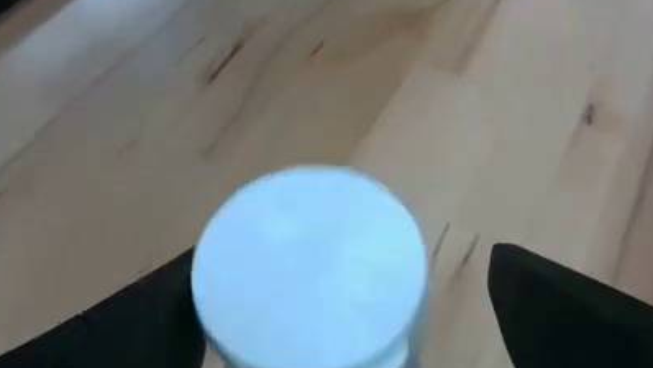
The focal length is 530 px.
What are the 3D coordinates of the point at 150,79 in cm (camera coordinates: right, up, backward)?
(-8.3, 4.9, -24.5)

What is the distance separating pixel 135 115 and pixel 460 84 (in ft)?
0.46

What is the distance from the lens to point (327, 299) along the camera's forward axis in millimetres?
82

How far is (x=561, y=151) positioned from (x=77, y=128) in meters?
0.20

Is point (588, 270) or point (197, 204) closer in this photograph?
point (588, 270)

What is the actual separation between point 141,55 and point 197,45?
2.8cm

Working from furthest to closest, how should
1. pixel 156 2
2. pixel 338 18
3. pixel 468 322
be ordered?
pixel 156 2, pixel 338 18, pixel 468 322

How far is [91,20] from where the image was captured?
0.28m

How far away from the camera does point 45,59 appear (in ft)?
0.86

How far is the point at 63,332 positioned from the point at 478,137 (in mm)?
173

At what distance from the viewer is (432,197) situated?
19.3 centimetres

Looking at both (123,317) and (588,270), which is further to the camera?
(588,270)

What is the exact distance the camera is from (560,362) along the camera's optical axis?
84 mm

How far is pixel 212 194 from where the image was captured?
0.661ft

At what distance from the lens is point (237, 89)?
0.774 ft

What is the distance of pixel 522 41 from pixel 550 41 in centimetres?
1.2

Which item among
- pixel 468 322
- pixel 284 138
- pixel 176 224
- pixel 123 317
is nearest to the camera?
pixel 123 317

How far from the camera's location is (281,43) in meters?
0.25

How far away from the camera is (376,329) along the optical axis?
7.9 centimetres

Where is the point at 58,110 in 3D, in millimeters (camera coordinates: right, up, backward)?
(-123, 34, -237)

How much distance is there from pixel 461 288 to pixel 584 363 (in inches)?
3.71

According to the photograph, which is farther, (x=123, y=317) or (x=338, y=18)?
(x=338, y=18)

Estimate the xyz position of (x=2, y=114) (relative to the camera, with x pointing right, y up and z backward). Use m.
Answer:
(-0.151, 0.033, -0.239)
